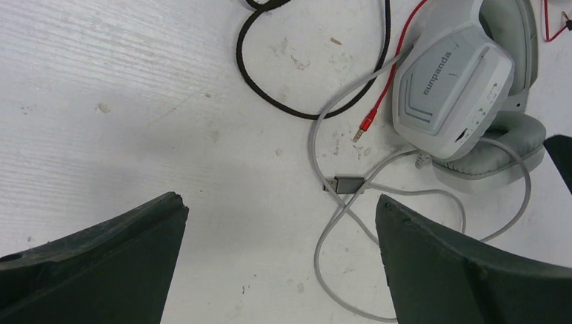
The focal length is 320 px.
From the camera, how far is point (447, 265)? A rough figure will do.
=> 3 inches.
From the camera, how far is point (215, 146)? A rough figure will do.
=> 10 inches.
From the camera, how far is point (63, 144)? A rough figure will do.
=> 8 inches.
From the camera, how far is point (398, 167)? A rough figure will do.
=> 14 inches.
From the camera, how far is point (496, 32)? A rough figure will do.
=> 14 inches.
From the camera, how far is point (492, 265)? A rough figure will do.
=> 3 inches.
